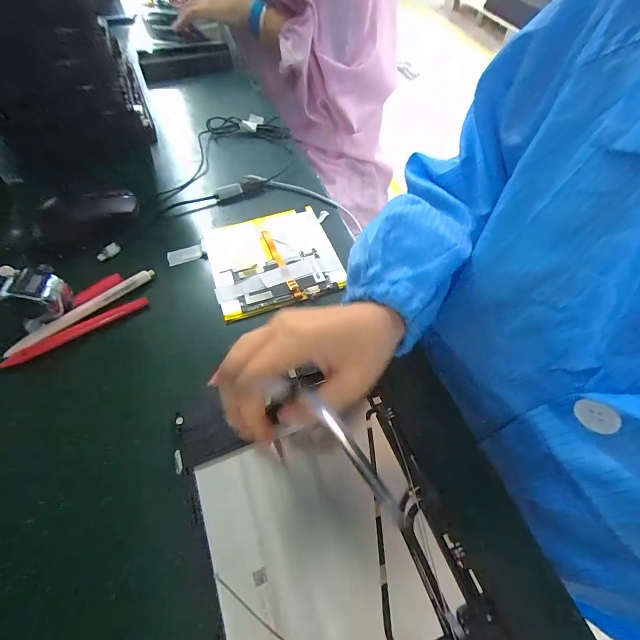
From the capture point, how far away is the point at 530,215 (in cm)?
20.0

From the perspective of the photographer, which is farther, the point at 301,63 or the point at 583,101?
the point at 301,63

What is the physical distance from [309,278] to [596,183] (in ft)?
0.74

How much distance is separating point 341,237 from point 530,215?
211 millimetres

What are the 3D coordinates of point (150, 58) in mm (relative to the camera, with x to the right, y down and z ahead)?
(-282, -435, 557)

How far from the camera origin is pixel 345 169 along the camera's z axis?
803mm

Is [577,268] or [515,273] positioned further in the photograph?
[515,273]

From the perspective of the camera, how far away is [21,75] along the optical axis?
0.35 m

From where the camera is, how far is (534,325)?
20.7 centimetres

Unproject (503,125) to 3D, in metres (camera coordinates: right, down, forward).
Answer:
(0.135, -0.143, 0.246)

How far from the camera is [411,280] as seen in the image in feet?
0.73

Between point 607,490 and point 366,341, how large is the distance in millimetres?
145

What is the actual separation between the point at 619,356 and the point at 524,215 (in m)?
0.09

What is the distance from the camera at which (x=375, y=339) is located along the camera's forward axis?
0.676 feet

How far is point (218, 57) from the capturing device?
1.898 feet

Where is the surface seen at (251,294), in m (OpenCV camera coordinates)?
(-0.066, -0.025, 0.326)

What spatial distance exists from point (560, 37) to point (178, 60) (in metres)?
0.59

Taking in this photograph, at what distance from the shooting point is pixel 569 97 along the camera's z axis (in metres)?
0.18

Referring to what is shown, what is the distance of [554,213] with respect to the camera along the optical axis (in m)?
0.19

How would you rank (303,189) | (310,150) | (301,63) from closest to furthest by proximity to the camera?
1. (303,189)
2. (301,63)
3. (310,150)

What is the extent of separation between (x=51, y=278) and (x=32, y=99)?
0.744ft

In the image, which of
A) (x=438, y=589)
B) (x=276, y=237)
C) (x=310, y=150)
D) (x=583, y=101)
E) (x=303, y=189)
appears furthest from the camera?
(x=310, y=150)

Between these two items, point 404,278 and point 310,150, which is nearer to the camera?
point 404,278
